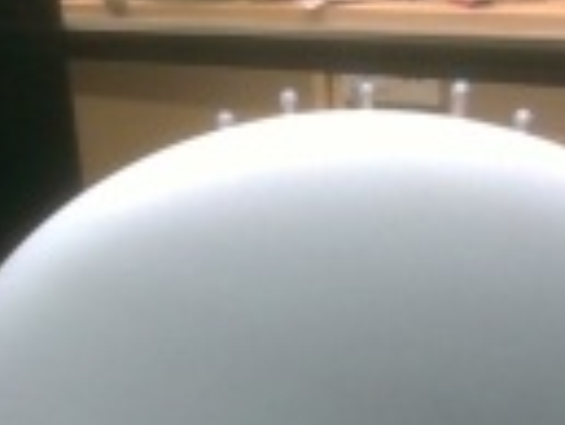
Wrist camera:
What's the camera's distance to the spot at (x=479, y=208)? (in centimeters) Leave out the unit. 7.2
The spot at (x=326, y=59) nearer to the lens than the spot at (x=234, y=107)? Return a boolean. True
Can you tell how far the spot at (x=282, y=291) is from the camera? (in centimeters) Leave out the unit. 7.0
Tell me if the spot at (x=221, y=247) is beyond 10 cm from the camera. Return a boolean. False
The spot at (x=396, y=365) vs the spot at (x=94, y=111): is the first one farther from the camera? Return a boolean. False
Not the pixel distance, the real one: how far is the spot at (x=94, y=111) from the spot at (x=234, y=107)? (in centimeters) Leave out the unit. 36.0
